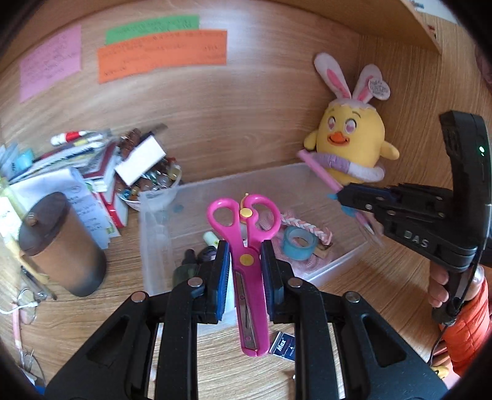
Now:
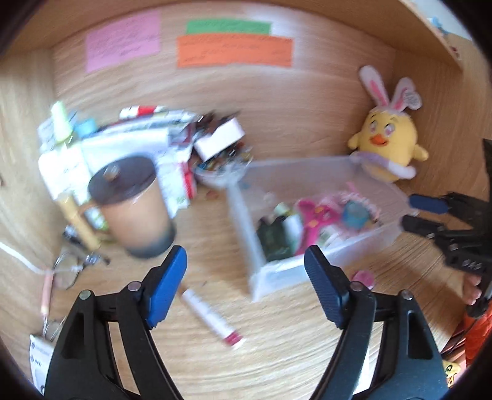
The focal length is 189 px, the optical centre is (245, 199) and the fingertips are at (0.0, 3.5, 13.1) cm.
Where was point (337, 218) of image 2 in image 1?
[277, 247]
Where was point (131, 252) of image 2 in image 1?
[69, 289]
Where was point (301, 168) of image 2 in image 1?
[240, 183]
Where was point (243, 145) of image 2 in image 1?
[174, 160]
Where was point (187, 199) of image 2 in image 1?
[116, 229]
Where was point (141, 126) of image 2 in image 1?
[61, 157]
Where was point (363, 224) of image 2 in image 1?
[311, 253]
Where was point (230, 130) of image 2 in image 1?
[149, 149]
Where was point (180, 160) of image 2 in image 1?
[99, 191]
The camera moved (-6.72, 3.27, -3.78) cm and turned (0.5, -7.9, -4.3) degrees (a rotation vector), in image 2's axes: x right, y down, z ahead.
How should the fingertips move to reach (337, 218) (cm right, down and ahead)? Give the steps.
Same point in image 1: (277, 247)
Lens distortion: too large to triangulate
Estimated depth: about 24.2 cm
Right of the camera: about 12.9 cm
Down from the camera: about 2.7 cm
Offset = (right, down, depth) - fingertips = (12.9, 2.7, 24.2) - (0.0, 3.5, 13.1) = (12.9, -0.8, 11.1) cm
Would the fingertips close on that exact spot? no
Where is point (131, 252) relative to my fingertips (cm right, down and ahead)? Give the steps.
Same point in image 1: (69, 289)
Lens distortion: too large to triangulate
Estimated depth: about 20.6 cm
Right of the camera: about -14.8 cm
Down from the camera: about 6.9 cm
Offset = (right, down, depth) - fingertips = (-14.8, 6.9, 20.6) - (0.0, 3.5, 13.1) = (-14.8, 3.4, 7.5) cm
Would the fingertips close on that exact spot? no
